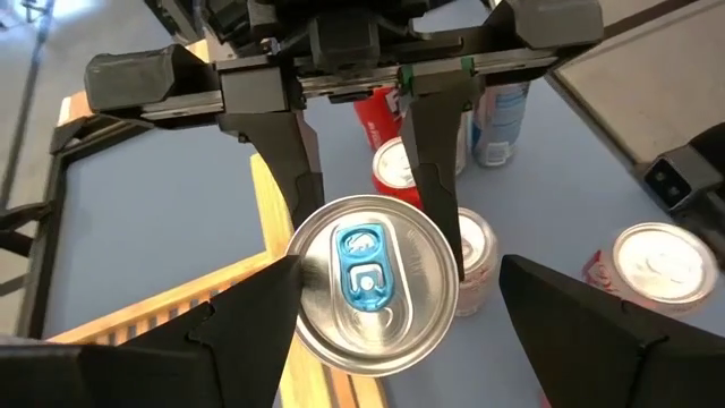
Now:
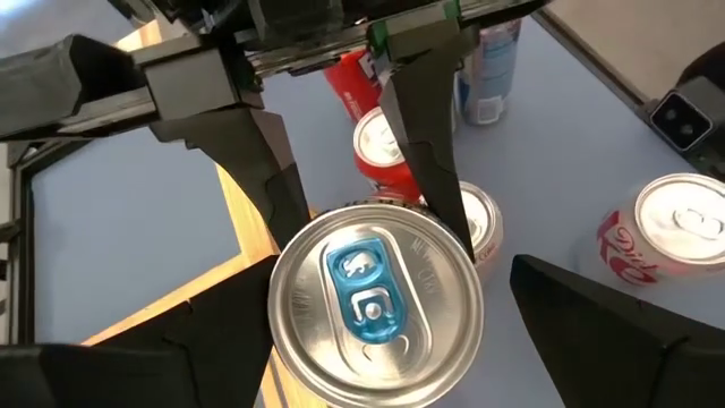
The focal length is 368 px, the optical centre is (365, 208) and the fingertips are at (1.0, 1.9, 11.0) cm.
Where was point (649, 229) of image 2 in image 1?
[625, 268]
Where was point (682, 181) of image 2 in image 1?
[657, 230]
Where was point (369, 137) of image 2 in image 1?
[387, 162]
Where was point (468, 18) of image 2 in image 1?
[482, 73]
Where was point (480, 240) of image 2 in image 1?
[475, 262]
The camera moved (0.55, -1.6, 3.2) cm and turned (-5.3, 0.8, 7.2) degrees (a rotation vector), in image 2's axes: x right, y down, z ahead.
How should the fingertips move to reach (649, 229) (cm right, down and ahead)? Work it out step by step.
Match in image 1: (625, 268)
Lens distortion: small
Corrected for the turn = (625, 268) rotated by (5.3, -0.8, -7.2) degrees = (619, 201)
Shift in x = 619 - 649 = -30 px
Pixels from centre = 619 - 365 = 254 px
Depth = (focal length × move right - pixels from centre × move ahead) / shift = (368 × 0.55 - 254 × 3.2) / (-30) = (202.4 - 812.8) / (-30) = -610.4 / (-30) = 20.3 cm
Right of the camera ≈ 15.9 cm
Down from the camera ≈ 1.2 cm
Offset = (right, down, depth) - fingertips = (15.9, 1.2, 20.3) - (1.0, 1.9, 11.0) = (14.9, -0.7, 9.3) cm
Between the fingers? no
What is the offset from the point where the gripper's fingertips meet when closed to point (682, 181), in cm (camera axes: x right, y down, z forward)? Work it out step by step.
Match in image 1: (657, 230)
Lens distortion: small
Corrected for the turn = (657, 230) rotated by (5.3, -0.8, -7.2) degrees = (648, 160)
Shift in x = 648 - 682 = -34 px
Pixels from centre = 648 - 365 = 283 px
Depth = (focal length × move right - pixels from centre × move ahead) / shift = (368 × 0.55 - 283 × 3.2) / (-34) = (202.4 - 905.6) / (-34) = -703.2 / (-34) = 20.7 cm
Right of the camera ≈ 18.1 cm
Down from the camera ≈ -1.5 cm
Offset = (right, down, depth) - fingertips = (18.1, -1.5, 20.7) - (1.0, 1.9, 11.0) = (17.1, -3.4, 9.7) cm
Between the fingers? no
